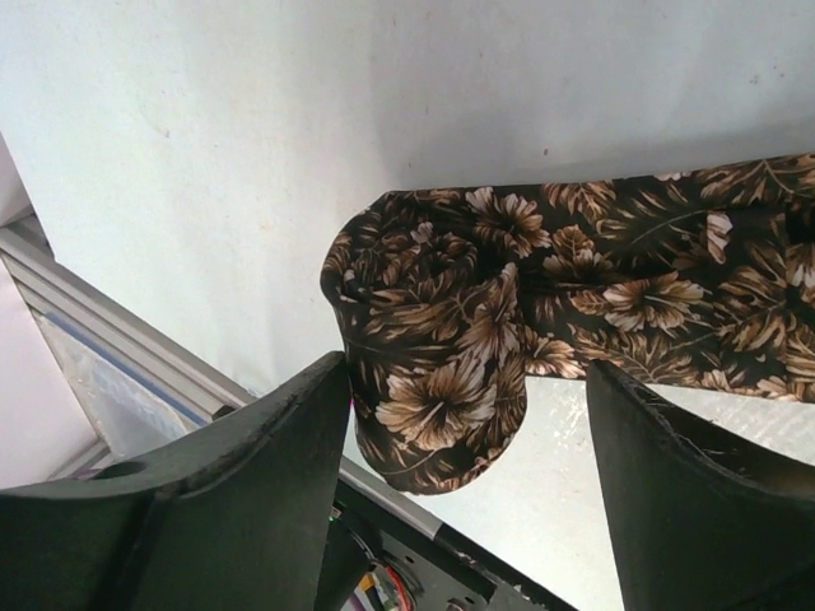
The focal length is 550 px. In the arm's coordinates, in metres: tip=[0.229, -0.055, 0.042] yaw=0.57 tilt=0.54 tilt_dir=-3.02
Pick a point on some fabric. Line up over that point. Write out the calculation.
Fabric: at (793, 276)
Where the gripper would land: (464, 371)
Gap right in the picture ≈ 0.068 m
Gap up in the picture ≈ 0.041 m
Picture right, in the arm's axes = (cos(yaw), sin(yaw)) = (cos(0.57), sin(0.57)) = (0.842, 0.540)
Picture up, in the arm's axes = (-sin(yaw), cos(yaw)) = (-0.540, 0.842)
Move = gap right · picture right + gap up · picture up = 0.068 · (0.842, 0.540) + 0.041 · (-0.540, 0.842) = (0.035, 0.071) m
Target = tip + move = (0.229, -0.055) + (0.035, 0.071) = (0.264, 0.016) m
Length of the move = √(0.035² + 0.071²) = 0.079 m
Lined up before moving (within 0.02 m)? 0.079 ≥ 0.02, so no
